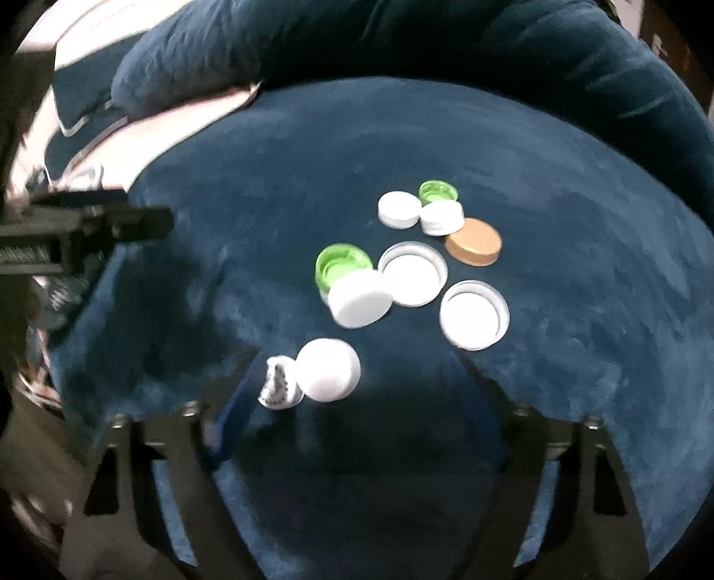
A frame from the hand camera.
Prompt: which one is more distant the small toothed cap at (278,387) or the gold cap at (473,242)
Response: The gold cap.

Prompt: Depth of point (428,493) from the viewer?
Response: 4.1 inches.

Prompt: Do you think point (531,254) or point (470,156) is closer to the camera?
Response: Point (531,254).

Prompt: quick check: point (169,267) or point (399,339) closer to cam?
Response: Point (399,339).

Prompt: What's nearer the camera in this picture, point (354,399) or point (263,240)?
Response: Point (354,399).

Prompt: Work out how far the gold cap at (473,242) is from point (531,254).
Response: 2.1 inches.

